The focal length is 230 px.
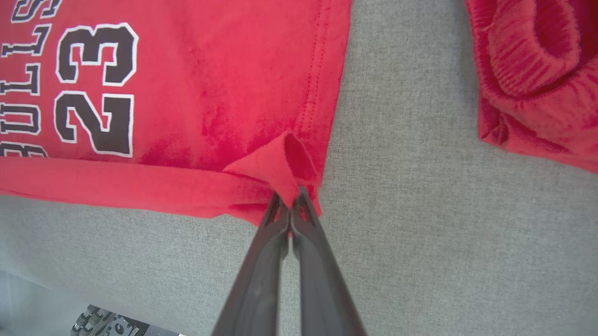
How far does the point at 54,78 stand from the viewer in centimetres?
16.7

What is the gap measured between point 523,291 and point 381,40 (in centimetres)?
16.2

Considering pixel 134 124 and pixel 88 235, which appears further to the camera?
pixel 88 235

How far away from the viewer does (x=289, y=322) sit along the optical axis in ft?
0.520

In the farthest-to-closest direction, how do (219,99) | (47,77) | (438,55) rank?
(47,77) → (219,99) → (438,55)

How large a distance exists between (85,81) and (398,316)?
269mm

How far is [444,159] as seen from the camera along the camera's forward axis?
122 mm

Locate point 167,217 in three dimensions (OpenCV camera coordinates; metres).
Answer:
(-0.094, 0.036, 0.163)

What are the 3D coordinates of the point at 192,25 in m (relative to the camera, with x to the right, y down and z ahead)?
(-0.065, -0.087, 0.138)

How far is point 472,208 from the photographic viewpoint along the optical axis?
0.123 metres

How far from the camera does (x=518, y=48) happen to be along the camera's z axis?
75 mm

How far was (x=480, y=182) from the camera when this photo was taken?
4.73 inches

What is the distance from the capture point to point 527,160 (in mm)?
114

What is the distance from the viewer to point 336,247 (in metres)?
0.142

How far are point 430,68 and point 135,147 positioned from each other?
18.9 cm

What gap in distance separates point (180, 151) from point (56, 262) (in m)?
0.194

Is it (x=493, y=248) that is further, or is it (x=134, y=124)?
(x=134, y=124)

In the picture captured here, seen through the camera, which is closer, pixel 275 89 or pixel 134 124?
pixel 275 89

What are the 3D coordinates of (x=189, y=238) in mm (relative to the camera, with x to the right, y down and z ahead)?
(-77, 50, 162)

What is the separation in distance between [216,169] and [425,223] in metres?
0.127

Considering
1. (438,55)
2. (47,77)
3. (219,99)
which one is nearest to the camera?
(438,55)

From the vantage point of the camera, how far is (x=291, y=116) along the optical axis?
0.425 feet

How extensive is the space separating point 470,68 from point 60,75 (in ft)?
0.898
